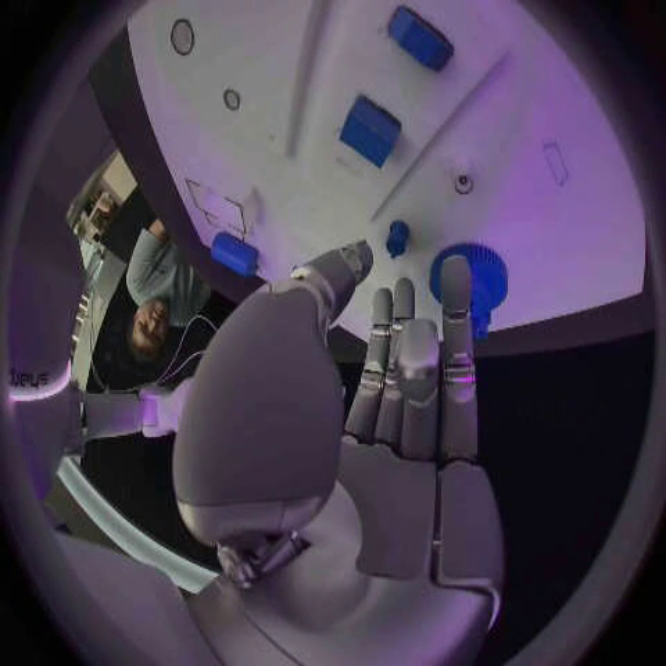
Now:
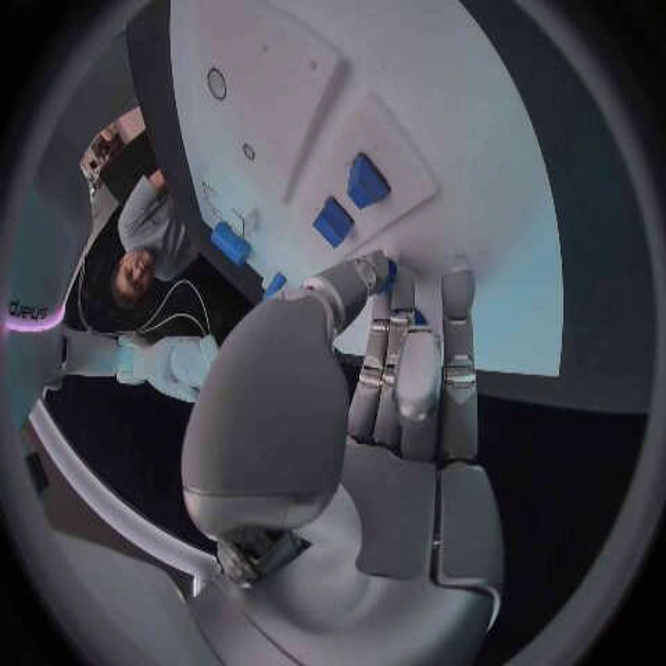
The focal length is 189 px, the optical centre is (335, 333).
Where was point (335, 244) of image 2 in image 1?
[378, 164]
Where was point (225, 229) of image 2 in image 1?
[224, 238]
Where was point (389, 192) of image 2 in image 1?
[452, 52]
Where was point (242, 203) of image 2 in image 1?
[235, 187]
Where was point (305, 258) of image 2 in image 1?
[329, 232]
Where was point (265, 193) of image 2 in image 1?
[262, 154]
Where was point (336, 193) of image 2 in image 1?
[367, 90]
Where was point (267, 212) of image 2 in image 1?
[268, 186]
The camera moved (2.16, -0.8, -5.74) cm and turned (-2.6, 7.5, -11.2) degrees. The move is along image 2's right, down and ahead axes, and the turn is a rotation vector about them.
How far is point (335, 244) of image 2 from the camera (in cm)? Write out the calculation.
Same point in image 1: (378, 164)
Lens distortion: too large to triangulate
Depth by eye ≈ 12.2 cm
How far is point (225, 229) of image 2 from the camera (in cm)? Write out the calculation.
Same point in image 1: (224, 238)
Lens distortion: too large to triangulate
Depth by eye ≈ 24.1 cm
